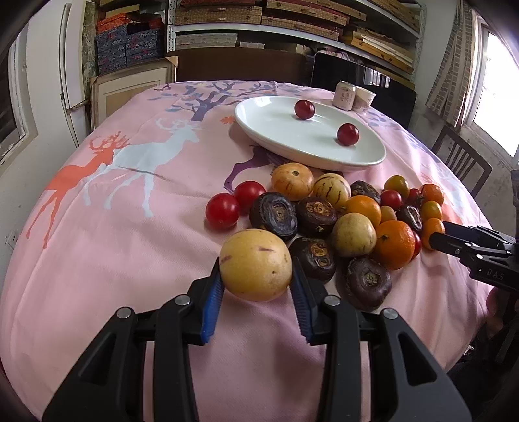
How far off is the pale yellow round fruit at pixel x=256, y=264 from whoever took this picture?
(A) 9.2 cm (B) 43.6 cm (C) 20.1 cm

A

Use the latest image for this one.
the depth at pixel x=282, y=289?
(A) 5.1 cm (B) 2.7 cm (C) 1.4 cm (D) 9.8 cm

D

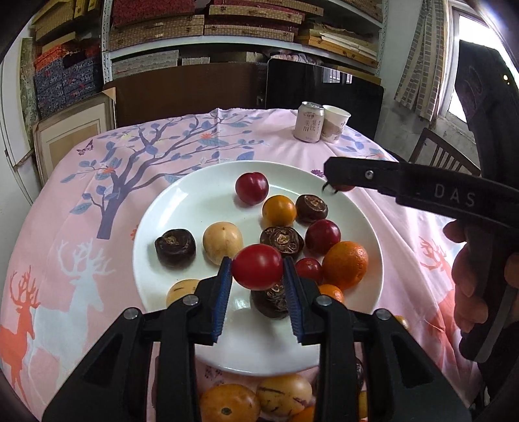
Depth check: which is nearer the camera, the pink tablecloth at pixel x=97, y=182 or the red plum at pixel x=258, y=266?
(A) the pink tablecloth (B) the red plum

B

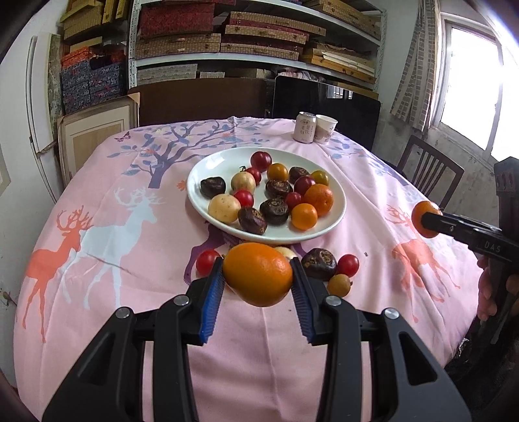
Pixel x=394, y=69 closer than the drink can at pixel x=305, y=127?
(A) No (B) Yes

A

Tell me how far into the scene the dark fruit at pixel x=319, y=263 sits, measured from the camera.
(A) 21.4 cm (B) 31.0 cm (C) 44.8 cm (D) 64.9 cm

A

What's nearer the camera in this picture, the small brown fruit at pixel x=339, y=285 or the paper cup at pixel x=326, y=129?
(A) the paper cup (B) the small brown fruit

B

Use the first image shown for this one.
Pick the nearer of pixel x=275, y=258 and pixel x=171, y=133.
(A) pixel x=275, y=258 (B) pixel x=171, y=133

A

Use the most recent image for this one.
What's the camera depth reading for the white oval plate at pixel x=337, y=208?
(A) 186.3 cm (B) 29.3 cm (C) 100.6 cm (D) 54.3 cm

B

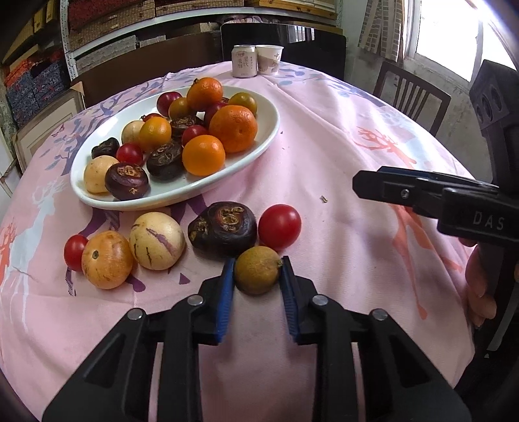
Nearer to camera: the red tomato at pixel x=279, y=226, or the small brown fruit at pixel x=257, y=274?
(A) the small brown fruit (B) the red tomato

A

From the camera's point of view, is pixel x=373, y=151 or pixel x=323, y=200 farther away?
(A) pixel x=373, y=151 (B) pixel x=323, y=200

A

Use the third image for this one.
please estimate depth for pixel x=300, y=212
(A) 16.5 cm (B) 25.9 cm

B

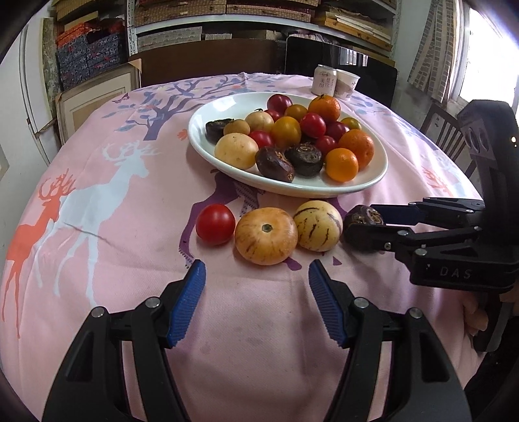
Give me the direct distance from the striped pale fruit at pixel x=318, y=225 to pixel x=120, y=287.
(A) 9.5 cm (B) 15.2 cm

B

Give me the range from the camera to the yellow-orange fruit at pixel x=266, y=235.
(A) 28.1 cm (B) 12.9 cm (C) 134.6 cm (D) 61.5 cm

B

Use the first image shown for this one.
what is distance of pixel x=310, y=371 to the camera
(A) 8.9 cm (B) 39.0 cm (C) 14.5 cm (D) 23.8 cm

A

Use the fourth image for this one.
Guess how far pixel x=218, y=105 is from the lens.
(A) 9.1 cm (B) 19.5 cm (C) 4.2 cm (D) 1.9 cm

B

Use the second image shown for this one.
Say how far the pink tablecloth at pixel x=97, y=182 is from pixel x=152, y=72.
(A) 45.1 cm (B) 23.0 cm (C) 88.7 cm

C

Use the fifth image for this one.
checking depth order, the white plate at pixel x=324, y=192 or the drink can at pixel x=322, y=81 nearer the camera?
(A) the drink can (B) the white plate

B

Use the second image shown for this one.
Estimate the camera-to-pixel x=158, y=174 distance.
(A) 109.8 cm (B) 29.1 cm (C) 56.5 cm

B

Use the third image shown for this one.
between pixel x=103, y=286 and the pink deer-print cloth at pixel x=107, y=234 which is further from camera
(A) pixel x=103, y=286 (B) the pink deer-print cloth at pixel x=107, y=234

B

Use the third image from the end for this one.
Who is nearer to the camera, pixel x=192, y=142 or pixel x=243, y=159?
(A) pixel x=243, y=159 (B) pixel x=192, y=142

A

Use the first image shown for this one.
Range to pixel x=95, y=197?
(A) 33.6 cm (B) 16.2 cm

B

